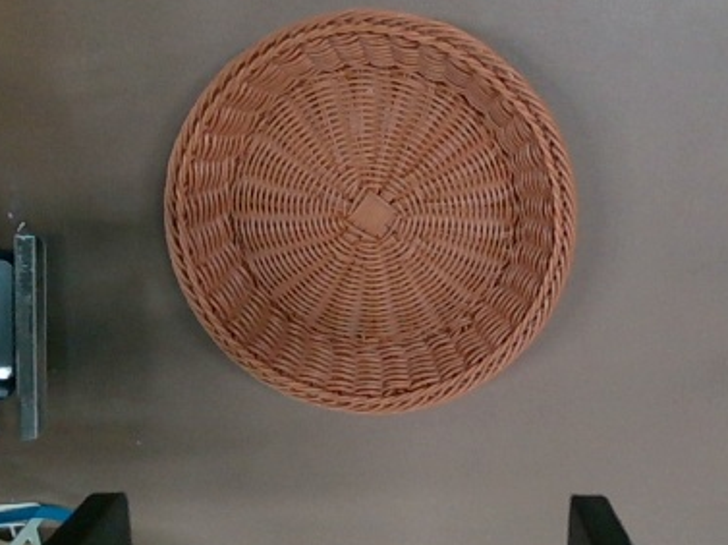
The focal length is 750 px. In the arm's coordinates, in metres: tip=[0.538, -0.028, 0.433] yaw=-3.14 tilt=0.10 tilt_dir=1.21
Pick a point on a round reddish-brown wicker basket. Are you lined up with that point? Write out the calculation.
Round reddish-brown wicker basket: pixel (373, 200)
Going straight down, the gripper lands at: (409, 197)
Gap right in the picture ≈ -0.027 m
Gap up in the picture ≈ -0.002 m
Picture right, in the arm's axes = (cos(yaw), sin(yaw)) = (cos(-3.14), sin(-3.14)) = (-1.000, -0.002)
Picture up, in the arm's axes = (-sin(yaw), cos(yaw)) = (0.002, -1.000)
Move = gap right × picture right + gap up × picture up = -0.027 × (-1.000, -0.002) + (-0.002) × (0.002, -1.000) = (0.027, 0.002) m
Target = tip + move = (0.538, -0.028) + (0.027, 0.002) = (0.565, -0.026) m
Distance to move = √(0.027² + 0.002²) = 0.027 m
Lined up (within 0.02 m)? 0.027 ≥ 0.02, so no
